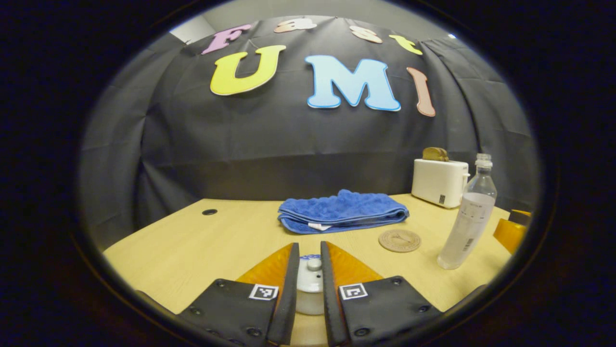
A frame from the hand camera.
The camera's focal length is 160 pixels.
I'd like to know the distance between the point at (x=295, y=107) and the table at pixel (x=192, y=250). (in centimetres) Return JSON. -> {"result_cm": 57.5}
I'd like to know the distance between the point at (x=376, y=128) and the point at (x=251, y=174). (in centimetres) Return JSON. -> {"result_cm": 51.5}
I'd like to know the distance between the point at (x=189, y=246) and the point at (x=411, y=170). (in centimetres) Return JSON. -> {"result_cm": 80.1}
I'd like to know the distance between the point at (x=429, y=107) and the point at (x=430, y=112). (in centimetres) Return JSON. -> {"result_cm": 2.9}
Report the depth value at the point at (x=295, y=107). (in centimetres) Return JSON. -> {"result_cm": 50.7}
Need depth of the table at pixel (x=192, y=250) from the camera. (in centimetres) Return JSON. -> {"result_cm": 21.5}
